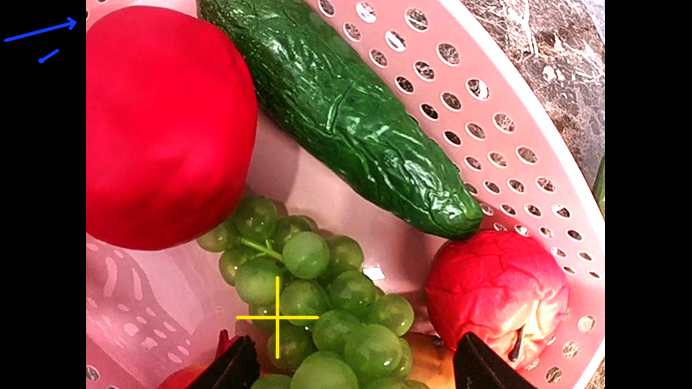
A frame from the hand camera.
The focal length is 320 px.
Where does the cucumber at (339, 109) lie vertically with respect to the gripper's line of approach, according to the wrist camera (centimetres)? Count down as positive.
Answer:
-6.6
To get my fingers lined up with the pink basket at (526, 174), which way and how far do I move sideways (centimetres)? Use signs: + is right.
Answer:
6.3
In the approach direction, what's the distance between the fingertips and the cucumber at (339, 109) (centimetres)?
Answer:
4.9
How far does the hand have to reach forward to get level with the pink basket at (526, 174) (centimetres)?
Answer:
3.6
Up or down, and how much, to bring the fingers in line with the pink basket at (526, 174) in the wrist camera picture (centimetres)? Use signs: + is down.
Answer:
-4.7
